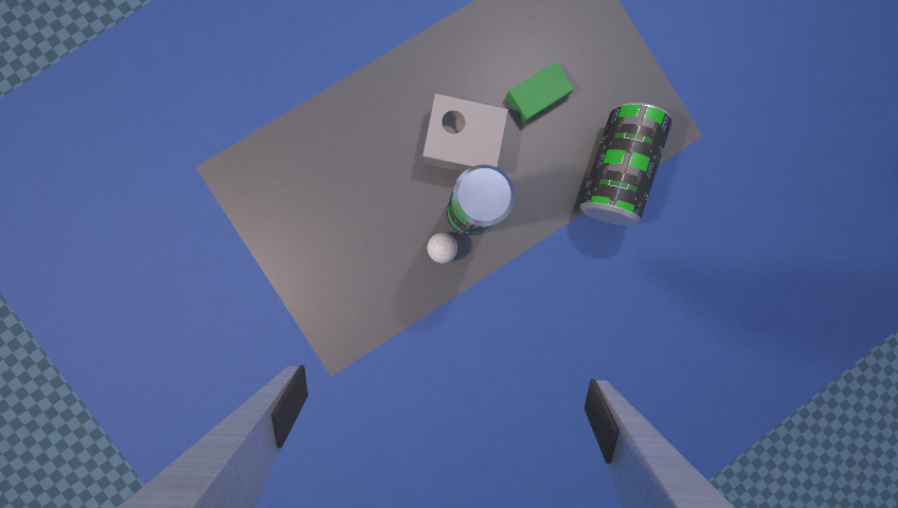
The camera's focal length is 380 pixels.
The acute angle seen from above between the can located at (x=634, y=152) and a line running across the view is 71°.
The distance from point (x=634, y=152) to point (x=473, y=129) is 17.2 cm.
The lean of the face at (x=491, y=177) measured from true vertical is 90°.
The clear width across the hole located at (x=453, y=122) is 2.6 cm.
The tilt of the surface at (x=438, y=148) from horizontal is 0°.
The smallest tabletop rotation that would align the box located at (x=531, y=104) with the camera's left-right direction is 33°.
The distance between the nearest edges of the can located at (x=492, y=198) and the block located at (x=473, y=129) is 2.1 cm.
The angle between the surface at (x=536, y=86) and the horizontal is 0°.
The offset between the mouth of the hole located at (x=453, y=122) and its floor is 2.1 cm.
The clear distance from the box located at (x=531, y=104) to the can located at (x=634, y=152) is 5.0 cm.
